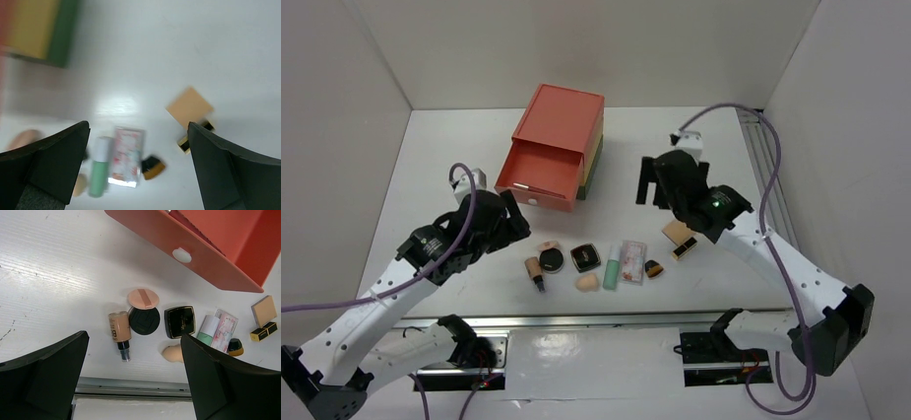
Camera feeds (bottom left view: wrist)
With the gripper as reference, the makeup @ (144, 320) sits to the right.
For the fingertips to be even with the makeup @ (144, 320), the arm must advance 12.2 cm.
